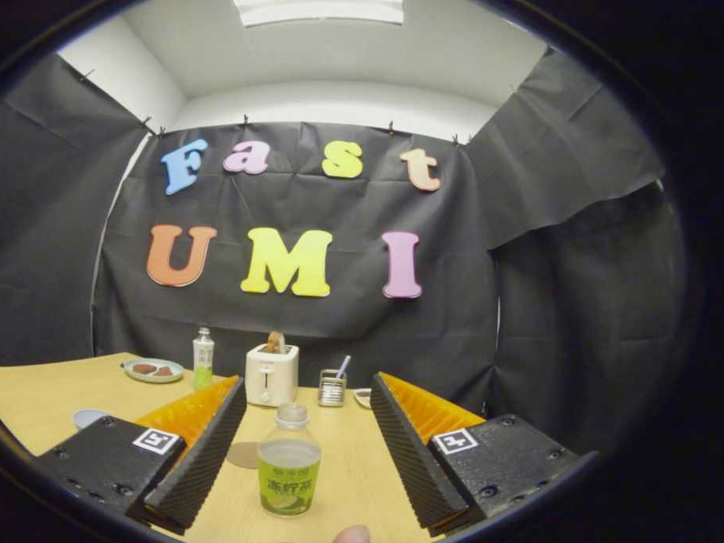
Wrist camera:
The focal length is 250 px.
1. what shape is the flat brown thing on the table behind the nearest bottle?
it looks round, like a flat disc.
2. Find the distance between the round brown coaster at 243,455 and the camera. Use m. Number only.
0.265
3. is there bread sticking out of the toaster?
yes, there's bread poking out of the top.
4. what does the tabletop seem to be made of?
light-coloured wood
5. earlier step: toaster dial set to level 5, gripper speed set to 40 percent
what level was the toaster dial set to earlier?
level 5
